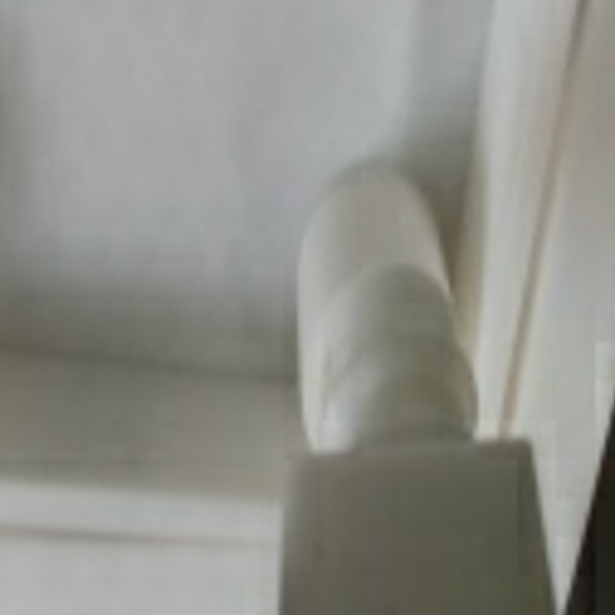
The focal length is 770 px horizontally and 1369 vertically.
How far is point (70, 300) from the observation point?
6.85 inches

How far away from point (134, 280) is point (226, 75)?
1.37 inches

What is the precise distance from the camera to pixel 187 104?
0.161 meters

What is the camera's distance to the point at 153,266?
0.565 ft

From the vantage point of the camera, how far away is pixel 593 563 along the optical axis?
0.211 metres

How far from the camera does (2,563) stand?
6.54 inches

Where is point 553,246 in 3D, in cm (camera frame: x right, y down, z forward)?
(4.7, -0.7, 14.5)

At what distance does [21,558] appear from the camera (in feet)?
0.545

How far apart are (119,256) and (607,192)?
0.334 ft

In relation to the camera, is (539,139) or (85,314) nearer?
(539,139)

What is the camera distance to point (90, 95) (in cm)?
15.9

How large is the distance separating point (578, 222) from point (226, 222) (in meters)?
0.074

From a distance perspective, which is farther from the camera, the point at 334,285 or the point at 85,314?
the point at 85,314

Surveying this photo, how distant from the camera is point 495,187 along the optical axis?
0.495ft

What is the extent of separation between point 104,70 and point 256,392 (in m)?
0.054

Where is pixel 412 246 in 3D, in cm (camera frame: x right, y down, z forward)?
(2.2, -0.7, 16.0)

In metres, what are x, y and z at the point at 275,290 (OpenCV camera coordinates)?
(-0.007, -0.002, 0.175)

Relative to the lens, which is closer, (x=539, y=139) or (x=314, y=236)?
(x=539, y=139)

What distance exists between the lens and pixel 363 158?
166mm

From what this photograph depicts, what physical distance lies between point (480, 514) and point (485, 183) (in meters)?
0.078

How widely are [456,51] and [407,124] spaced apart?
13mm
